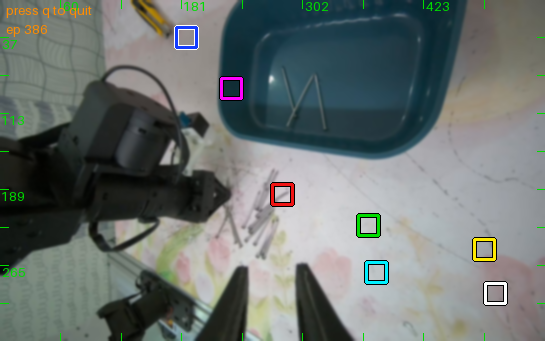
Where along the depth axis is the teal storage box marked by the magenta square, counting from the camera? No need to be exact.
27 centimetres
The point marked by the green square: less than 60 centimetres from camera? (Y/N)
Y
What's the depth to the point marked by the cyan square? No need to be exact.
25 centimetres
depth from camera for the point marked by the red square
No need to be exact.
31 centimetres
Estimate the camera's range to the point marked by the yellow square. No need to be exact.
20 centimetres
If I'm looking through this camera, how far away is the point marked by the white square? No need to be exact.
20 centimetres
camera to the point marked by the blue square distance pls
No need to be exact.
38 centimetres
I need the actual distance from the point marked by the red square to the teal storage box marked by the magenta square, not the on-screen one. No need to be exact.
17 centimetres
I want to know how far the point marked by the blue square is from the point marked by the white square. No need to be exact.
56 centimetres
